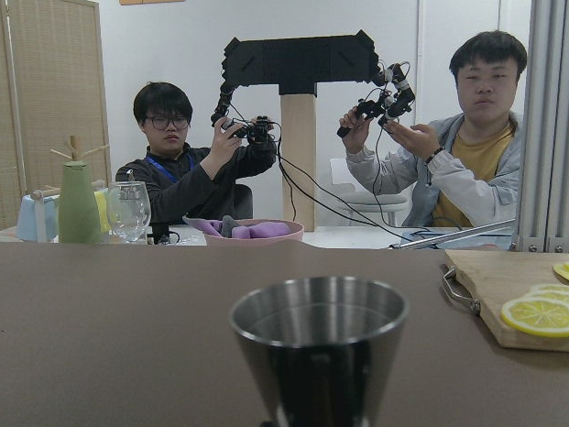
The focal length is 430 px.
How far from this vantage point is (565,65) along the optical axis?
20.92 inches

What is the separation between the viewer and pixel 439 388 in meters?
0.278

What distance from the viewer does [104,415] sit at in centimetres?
25.6

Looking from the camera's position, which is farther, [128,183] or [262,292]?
[128,183]

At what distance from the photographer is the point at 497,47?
111.3 cm

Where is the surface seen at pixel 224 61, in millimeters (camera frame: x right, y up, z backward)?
(-173, 435, -1225)

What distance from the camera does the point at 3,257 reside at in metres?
0.618

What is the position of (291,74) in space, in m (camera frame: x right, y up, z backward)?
(0.020, 0.387, -1.189)

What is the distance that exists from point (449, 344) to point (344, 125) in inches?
41.95

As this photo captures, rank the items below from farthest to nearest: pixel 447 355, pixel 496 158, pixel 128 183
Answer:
pixel 496 158 > pixel 128 183 > pixel 447 355

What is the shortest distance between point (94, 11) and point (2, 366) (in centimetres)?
215.1

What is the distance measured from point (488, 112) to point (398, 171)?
1.239 ft

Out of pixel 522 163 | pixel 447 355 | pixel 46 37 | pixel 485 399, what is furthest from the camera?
pixel 46 37

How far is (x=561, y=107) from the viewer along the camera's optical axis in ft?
1.770

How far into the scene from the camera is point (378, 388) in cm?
14.3

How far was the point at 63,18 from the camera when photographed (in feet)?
6.381

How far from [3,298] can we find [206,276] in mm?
218

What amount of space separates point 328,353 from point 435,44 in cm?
255.4

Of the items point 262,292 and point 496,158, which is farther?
point 496,158

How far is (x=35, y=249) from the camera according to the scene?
0.663 meters

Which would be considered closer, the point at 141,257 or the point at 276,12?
the point at 141,257

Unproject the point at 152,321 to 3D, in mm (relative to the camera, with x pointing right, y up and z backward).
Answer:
(-121, -99, -391)

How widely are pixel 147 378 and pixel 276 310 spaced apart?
16.5 centimetres
